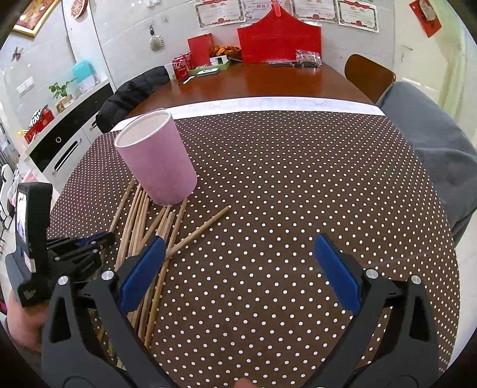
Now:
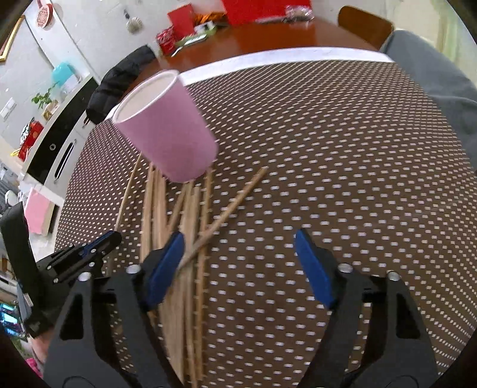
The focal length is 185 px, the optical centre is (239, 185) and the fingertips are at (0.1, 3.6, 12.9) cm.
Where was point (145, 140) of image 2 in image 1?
[136, 166]
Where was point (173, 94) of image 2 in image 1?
[165, 132]
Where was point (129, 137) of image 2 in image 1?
[125, 160]
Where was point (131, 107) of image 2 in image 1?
[129, 136]
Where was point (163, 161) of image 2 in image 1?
[148, 186]
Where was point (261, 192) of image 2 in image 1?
[221, 226]
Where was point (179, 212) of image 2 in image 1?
[154, 229]
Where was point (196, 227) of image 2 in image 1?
[165, 244]
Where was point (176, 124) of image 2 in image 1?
[164, 157]
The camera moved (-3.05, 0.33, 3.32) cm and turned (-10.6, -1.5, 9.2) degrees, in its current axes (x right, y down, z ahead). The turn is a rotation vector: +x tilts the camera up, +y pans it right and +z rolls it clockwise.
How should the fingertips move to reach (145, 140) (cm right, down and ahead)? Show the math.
In image 1: (136, 166)
Lens distortion: too large to triangulate
Depth ≈ 15.1 cm
Right of the camera ≈ -8.7 cm
Down from the camera ≈ -4.1 cm
From the fingertips = (right, down, depth) - fingertips = (-8.7, -4.1, 15.1) - (0.1, 3.6, 12.9) = (-8.8, -7.7, 2.2) cm
If I closed now, would that point be between the fingertips? no
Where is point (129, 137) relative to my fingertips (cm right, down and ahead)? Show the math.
In image 1: (125, 160)
Lens distortion: too large to triangulate
Depth ≈ 14.9 cm
Right of the camera ≈ -10.5 cm
Down from the camera ≈ -4.5 cm
From the fingertips = (right, down, depth) - fingertips = (-10.5, -4.5, 14.9) - (0.1, 3.6, 12.9) = (-10.6, -8.1, 2.0) cm
If I closed now, would that point be between the fingertips? no
